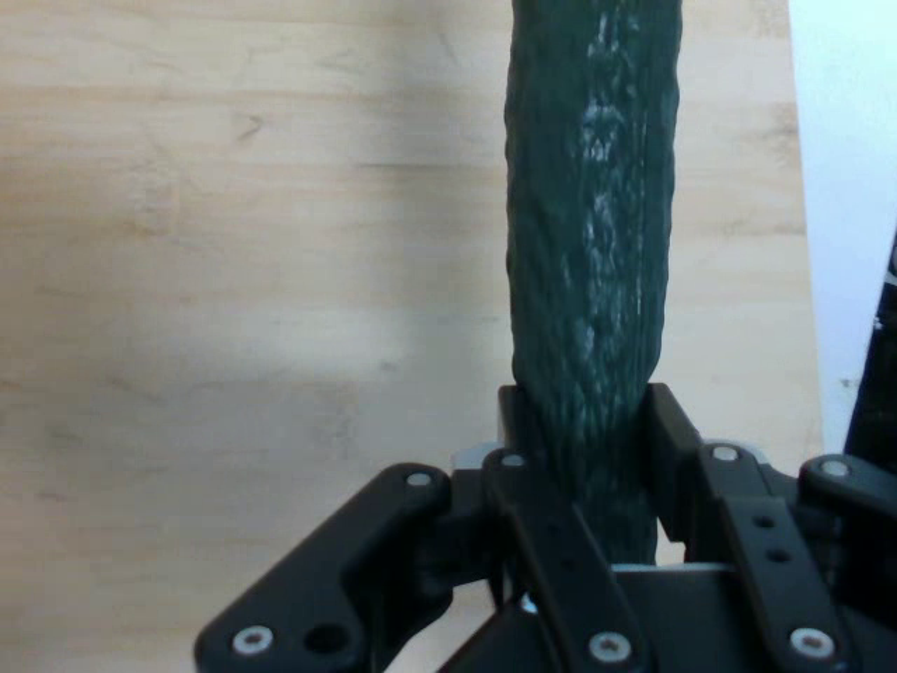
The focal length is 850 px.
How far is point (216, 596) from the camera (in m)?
0.257
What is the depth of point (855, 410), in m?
0.300
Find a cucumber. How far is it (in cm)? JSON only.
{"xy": [596, 268], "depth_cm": 17.1}
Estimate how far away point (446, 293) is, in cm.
28.0
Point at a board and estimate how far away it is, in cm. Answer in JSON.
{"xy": [238, 281], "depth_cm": 27.1}
